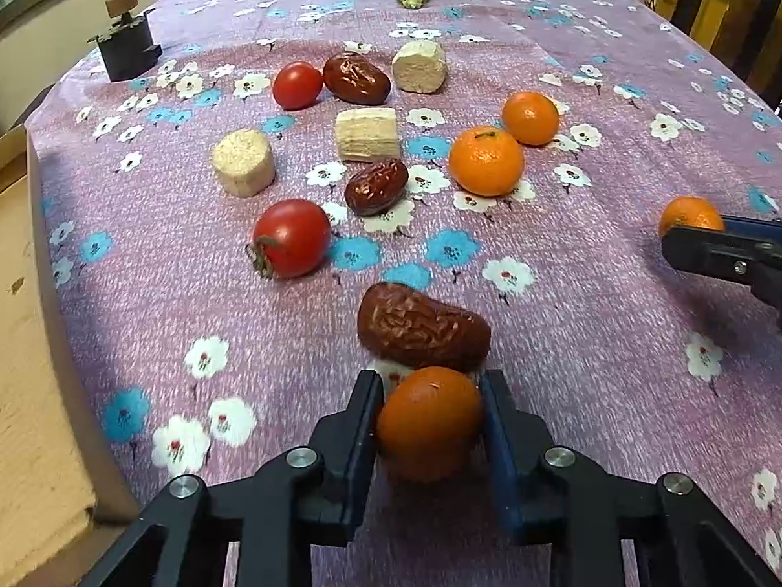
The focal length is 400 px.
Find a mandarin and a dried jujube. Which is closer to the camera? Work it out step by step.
Mandarin: at (427, 419), depth ≈ 9.5 cm
Dried jujube: at (422, 326), depth ≈ 12.5 cm
Depths: 9.5 < 12.5
Closer to the camera: mandarin
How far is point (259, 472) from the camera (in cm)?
7.2
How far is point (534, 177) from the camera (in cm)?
20.4
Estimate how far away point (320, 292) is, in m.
0.152
